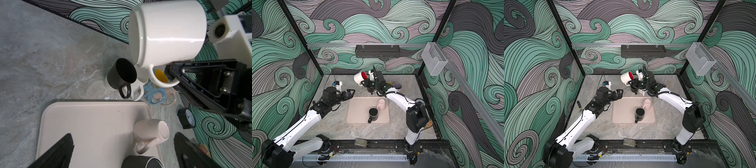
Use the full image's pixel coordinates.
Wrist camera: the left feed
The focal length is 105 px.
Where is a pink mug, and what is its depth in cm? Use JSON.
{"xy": [151, 132], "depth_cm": 32.3}
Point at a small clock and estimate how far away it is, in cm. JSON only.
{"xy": [186, 119], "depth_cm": 56.4}
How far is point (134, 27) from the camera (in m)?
0.14
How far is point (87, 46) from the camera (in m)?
0.42
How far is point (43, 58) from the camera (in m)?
0.31
